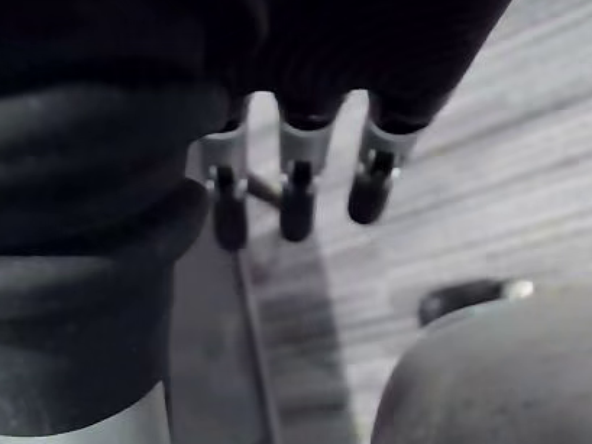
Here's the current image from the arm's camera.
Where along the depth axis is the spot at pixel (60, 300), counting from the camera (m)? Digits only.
0.055
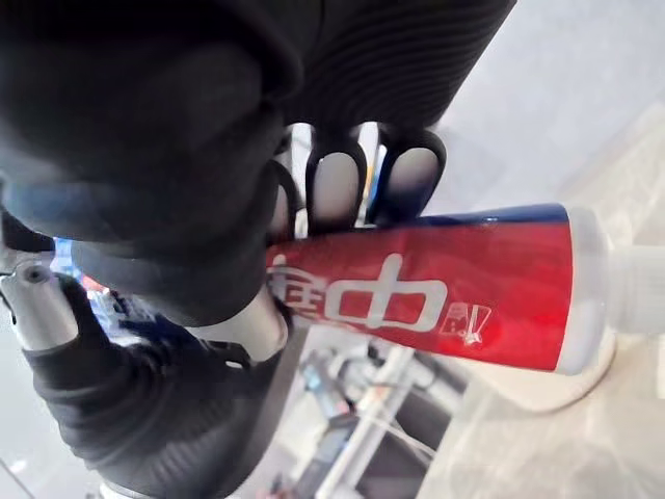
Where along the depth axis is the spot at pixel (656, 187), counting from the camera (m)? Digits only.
0.280
